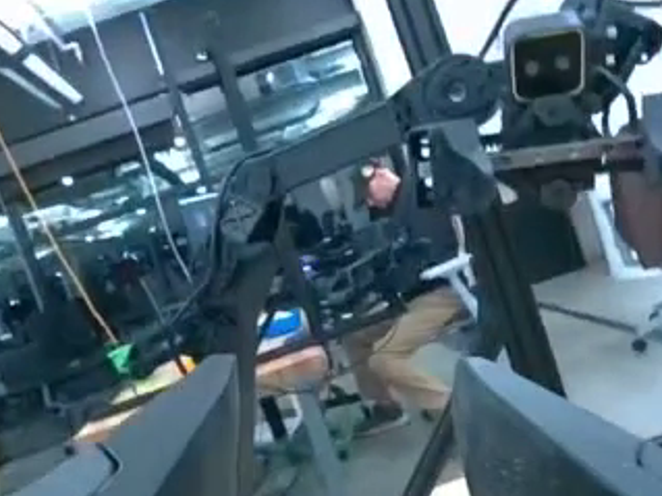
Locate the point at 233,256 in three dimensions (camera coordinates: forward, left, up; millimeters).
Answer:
(587, 86, -8)

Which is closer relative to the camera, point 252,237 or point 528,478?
point 528,478

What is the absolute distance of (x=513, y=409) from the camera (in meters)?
0.085

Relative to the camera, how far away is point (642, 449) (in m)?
0.073

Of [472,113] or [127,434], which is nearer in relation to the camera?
[127,434]

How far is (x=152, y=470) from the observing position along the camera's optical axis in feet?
0.215

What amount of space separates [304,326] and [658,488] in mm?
2069

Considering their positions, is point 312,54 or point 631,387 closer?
point 631,387

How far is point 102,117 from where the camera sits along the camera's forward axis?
14.236 feet

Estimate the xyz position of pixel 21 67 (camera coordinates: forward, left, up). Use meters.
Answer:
(3.281, 1.543, 0.898)

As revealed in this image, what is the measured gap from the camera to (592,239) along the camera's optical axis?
4912mm

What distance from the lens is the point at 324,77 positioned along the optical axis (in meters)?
4.416

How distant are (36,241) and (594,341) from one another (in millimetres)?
3487

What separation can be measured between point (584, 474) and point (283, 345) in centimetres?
205.1

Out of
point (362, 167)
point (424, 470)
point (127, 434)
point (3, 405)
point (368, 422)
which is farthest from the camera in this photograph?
point (3, 405)

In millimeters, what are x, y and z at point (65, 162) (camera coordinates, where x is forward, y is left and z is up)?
(4293, 1733, 552)

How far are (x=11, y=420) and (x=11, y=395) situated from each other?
16.5cm

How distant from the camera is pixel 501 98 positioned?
0.493 m

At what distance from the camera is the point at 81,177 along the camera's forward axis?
4308mm

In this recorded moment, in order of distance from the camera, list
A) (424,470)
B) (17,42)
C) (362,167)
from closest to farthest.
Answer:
(362,167), (424,470), (17,42)

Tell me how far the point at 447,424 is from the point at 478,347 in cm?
8.4

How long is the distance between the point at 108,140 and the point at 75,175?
0.316 metres

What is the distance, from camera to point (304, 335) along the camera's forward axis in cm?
212.1
